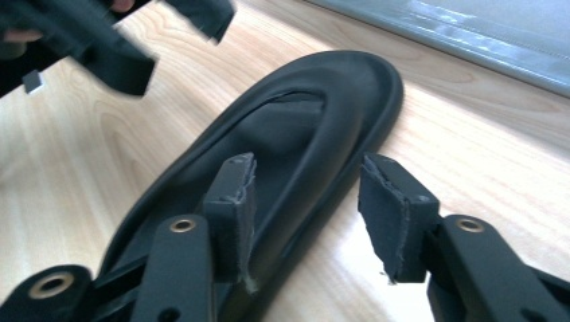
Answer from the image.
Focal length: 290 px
Q: distance between the spot at (273, 230) and the spot at (71, 74)? Use cm.

about 36.1 centimetres

Q: distance between the spot at (24, 71) and the spot at (385, 51)? Use cm.

about 46.3 centimetres

Q: distance between the spot at (289, 74) and the spot at (125, 28)? Use cm.

about 29.4 centimetres

Is the spot at (24, 71) nearer than 62 centimetres to the camera or not?

yes

How far off is the spot at (71, 74) from whoever took this picture? Use cm.

about 36.0 centimetres

Say the depth of the spot at (385, 51). Use cm.

about 24.4 centimetres

Now determine: the spot at (386, 291) or the spot at (289, 74), which is farther from the camera?

the spot at (289, 74)

